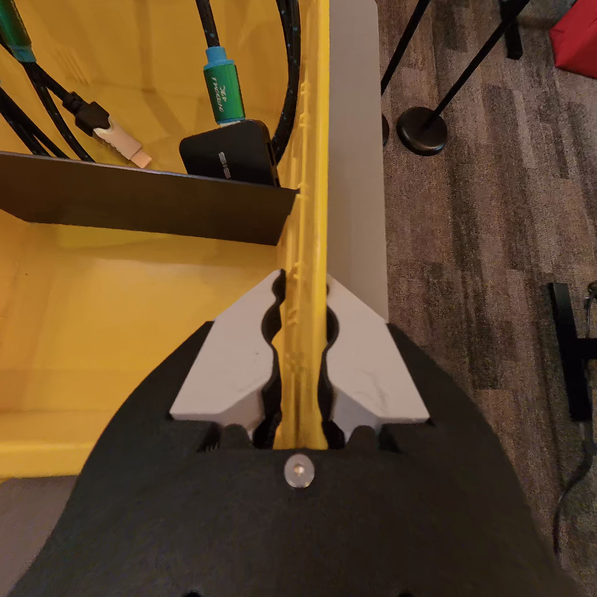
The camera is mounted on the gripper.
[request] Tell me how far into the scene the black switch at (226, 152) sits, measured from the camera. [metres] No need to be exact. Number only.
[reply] 0.15
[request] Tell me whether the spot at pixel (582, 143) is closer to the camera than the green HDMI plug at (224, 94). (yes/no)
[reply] No.
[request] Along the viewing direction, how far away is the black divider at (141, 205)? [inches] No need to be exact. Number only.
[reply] 6
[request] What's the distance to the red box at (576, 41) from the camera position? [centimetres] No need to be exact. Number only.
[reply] 131
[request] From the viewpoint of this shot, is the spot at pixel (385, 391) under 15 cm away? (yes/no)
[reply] Yes.
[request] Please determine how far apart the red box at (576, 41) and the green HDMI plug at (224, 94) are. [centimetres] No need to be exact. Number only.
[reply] 227
